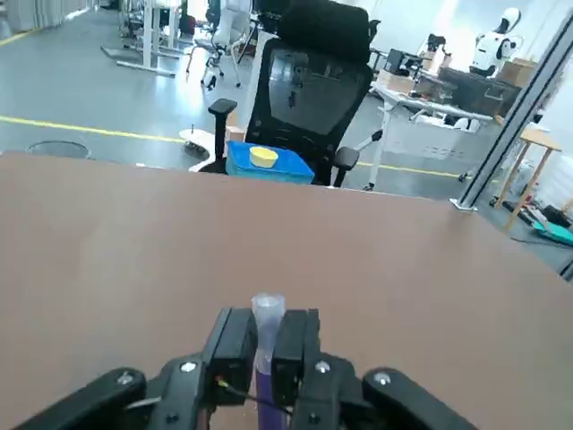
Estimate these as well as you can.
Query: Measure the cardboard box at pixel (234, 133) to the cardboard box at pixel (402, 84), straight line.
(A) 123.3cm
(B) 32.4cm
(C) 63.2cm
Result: A
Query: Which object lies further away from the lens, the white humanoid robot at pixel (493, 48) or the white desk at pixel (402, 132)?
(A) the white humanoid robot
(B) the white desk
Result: A
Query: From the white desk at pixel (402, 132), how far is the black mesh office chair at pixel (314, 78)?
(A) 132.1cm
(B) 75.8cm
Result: A
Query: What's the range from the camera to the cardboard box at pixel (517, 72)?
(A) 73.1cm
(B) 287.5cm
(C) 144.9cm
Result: B
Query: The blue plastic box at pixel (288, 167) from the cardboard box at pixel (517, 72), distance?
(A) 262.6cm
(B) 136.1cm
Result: A
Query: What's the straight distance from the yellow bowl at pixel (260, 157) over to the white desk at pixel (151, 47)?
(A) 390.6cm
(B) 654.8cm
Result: A
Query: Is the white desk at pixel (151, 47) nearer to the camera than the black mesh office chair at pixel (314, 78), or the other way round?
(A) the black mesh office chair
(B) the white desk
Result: A
